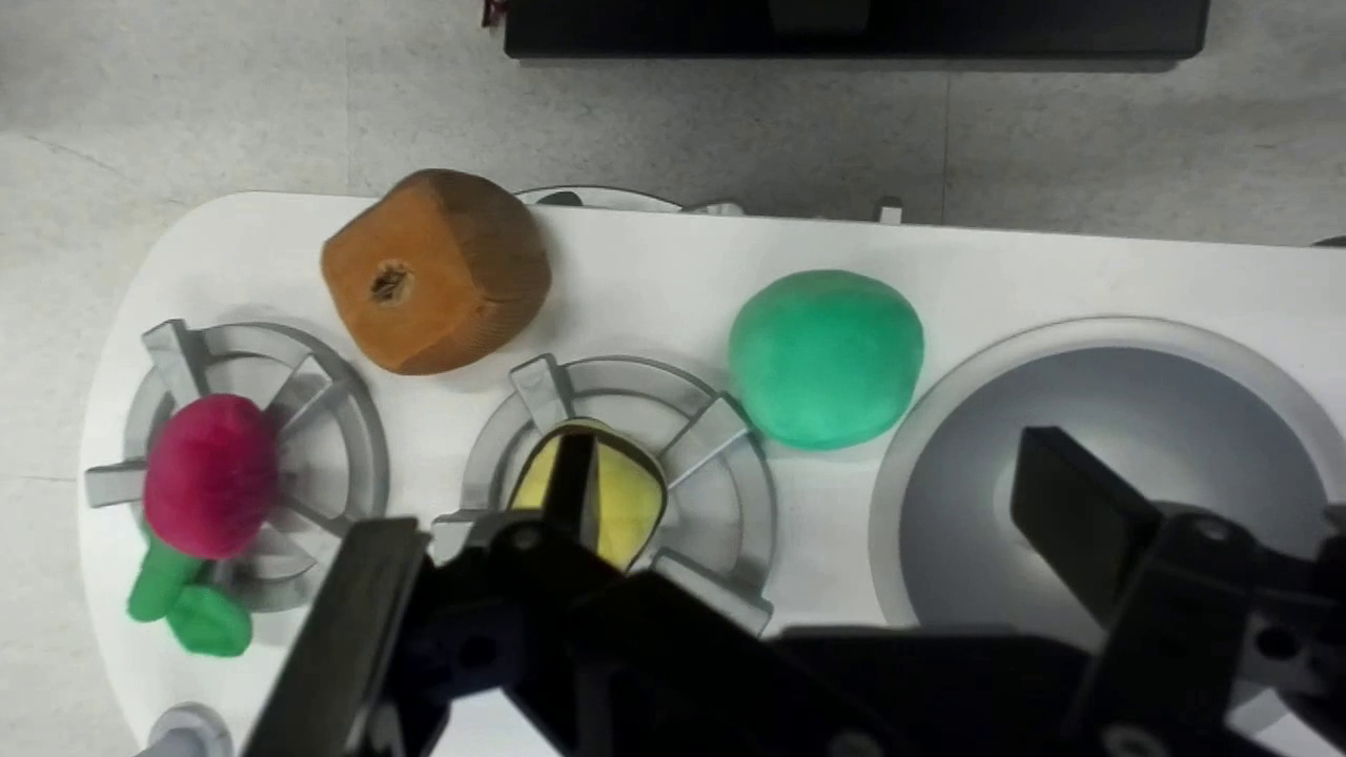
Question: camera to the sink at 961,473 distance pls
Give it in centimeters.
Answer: Approx. 30.0 centimeters

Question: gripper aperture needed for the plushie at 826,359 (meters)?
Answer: Approx. 0.067 meters

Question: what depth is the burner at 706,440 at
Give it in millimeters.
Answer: Approx. 296 millimeters

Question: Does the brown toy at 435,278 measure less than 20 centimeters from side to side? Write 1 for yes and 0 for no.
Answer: 1

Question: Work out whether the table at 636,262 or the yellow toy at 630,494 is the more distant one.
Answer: The table

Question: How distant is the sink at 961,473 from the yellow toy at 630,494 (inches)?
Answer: Approx. 5.2 inches

